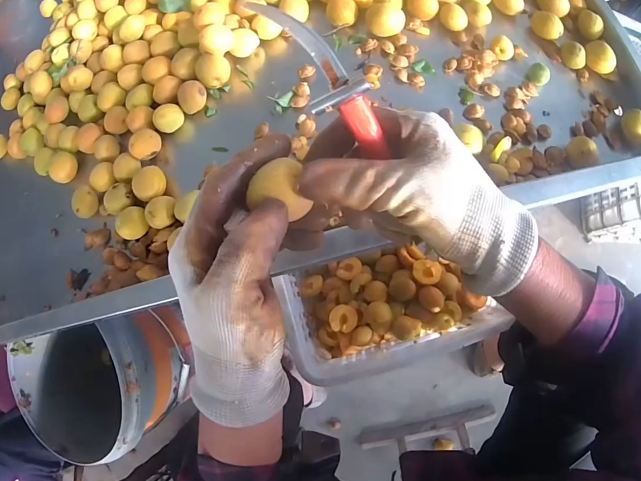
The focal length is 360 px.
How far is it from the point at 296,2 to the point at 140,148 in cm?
27.5

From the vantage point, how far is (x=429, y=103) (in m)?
0.399

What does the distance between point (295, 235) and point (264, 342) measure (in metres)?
0.080

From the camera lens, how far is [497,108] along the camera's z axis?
0.397 metres

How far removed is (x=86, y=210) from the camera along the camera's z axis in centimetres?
40.2

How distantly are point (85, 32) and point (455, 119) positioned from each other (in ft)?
1.882

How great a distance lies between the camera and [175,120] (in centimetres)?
40.7

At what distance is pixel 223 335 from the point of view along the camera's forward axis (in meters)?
0.169

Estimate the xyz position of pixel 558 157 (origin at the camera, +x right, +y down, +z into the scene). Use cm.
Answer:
(27.8, -10.1, 35.0)

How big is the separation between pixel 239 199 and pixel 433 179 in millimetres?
112

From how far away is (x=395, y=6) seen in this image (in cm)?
38.5

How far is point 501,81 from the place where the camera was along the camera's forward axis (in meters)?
0.396

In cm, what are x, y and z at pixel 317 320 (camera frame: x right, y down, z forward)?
(-0.5, 14.6, 64.8)

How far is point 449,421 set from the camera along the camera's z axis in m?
0.707

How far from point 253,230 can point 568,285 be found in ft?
0.627

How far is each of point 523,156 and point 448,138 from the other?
0.795 feet

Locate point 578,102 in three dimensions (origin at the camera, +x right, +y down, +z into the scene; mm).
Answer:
(351, -193, 375)

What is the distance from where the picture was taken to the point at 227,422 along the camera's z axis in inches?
7.06
